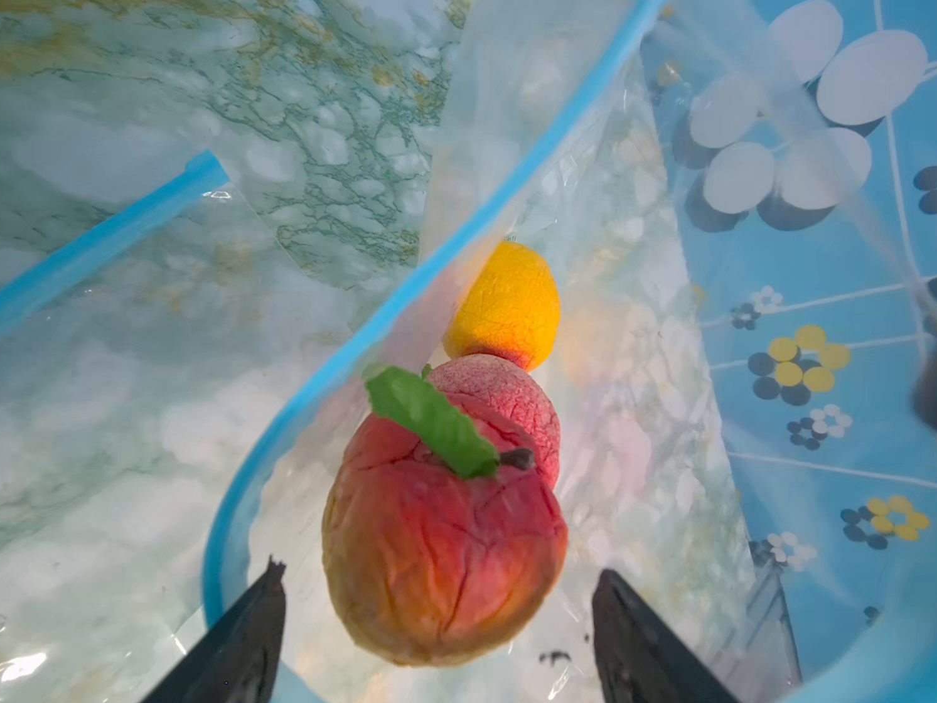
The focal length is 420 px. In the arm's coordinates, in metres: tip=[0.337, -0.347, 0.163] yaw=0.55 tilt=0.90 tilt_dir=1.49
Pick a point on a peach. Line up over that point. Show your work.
Peach: at (444, 550)
Where the gripper would land: (431, 592)
Offset right in the picture ≈ 0.003 m
Offset up in the picture ≈ 0.009 m
Picture right, in the arm's axes = (cos(yaw), sin(yaw)) = (cos(0.55), sin(0.55)) = (0.853, 0.523)
Picture up, in the arm's axes = (-sin(yaw), cos(yaw)) = (-0.523, 0.853)
Move = offset right · picture right + offset up · picture up = 0.003 · (0.853, 0.523) + 0.009 · (-0.523, 0.853) = (-0.002, 0.009) m
New position = tip + move = (0.337, -0.347) + (-0.002, 0.009) = (0.335, -0.338) m
Length of the move = √((-0.002)² + 0.009²) = 0.009 m
Already lined up (within 0.02 m)? 0.009 < 0.02, so yes
